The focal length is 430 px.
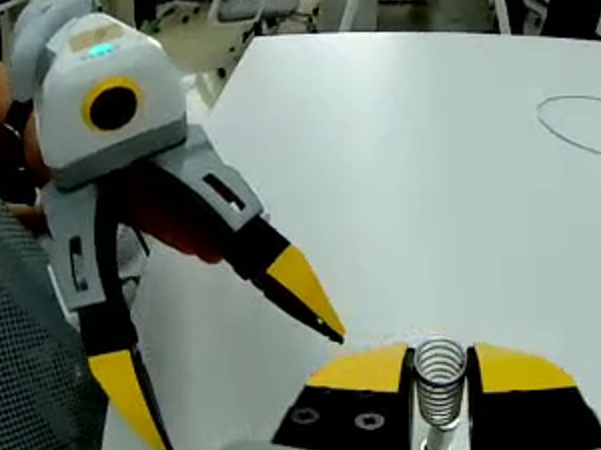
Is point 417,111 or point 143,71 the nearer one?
point 143,71

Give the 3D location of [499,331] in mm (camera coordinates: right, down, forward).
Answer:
(121, 72, 243)

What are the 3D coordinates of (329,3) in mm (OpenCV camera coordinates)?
(123, -1456, 2541)

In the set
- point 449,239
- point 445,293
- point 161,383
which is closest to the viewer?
point 161,383

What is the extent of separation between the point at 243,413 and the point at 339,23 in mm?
2783

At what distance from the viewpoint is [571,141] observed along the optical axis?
387 millimetres

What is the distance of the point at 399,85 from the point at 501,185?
0.230m

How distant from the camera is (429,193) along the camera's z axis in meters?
0.354

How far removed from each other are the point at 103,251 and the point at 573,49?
788 millimetres

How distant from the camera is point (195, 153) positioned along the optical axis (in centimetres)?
21.6

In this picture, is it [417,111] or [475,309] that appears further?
[417,111]

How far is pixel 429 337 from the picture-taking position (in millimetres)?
252

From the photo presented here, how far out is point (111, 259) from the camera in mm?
193

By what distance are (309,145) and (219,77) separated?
235.7 cm

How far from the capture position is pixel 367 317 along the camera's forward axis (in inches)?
10.64

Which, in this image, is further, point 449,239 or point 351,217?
point 351,217

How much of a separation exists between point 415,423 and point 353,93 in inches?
15.94

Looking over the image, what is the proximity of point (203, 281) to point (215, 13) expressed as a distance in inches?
89.78

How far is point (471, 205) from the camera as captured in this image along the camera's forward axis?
335mm

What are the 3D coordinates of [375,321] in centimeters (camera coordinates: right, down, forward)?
(4.6, 6.3, 26.7)

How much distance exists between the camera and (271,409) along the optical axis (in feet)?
0.761

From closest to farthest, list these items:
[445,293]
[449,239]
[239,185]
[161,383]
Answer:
1. [239,185]
2. [161,383]
3. [445,293]
4. [449,239]

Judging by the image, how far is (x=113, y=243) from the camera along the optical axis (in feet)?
0.666
